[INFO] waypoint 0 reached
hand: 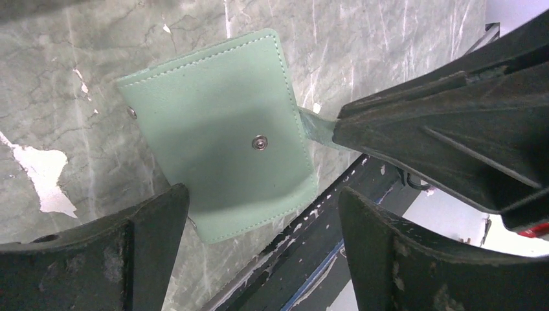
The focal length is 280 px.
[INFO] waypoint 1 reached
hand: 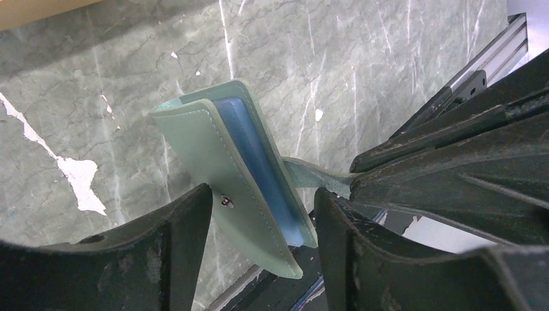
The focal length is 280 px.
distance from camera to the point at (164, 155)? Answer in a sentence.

The distance from the camera to the point at (164, 155) is 17.5 centimetres.

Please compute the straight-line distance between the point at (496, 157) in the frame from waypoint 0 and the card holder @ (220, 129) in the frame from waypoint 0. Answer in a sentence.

The real-world distance between the point at (496, 157) in the frame from waypoint 0 and the card holder @ (220, 129) in the frame from waypoint 0 is approximately 11.9 centimetres.

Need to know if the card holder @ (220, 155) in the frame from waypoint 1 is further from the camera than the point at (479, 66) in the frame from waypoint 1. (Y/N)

N

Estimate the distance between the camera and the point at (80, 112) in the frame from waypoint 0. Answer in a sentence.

Relative to the camera, the point at (80, 112) in the frame from waypoint 0 sits at a depth of 12.6 centimetres.

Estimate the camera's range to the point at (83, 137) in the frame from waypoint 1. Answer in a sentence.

The camera sees the point at (83, 137) in the frame from waypoint 1 at a depth of 15.0 centimetres.

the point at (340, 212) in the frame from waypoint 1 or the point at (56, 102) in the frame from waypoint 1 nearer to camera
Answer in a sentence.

Looking at the point at (340, 212) in the frame from waypoint 1 and the point at (56, 102) in the frame from waypoint 1, what sits nearer the lens is the point at (340, 212) in the frame from waypoint 1.

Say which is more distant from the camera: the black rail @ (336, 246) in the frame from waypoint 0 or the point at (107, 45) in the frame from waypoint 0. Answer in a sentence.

Ranking the black rail @ (336, 246) in the frame from waypoint 0 and the point at (107, 45) in the frame from waypoint 0 by depth, the farther comes out as the black rail @ (336, 246) in the frame from waypoint 0.

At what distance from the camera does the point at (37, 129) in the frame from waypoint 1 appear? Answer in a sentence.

The z-distance from the camera to the point at (37, 129) in the frame from waypoint 1 is 13.9 centimetres.

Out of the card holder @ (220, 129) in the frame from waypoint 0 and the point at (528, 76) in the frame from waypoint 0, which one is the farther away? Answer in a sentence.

Checking the card holder @ (220, 129) in the frame from waypoint 0 against the point at (528, 76) in the frame from waypoint 0, the farther from the camera turns out to be the card holder @ (220, 129) in the frame from waypoint 0.

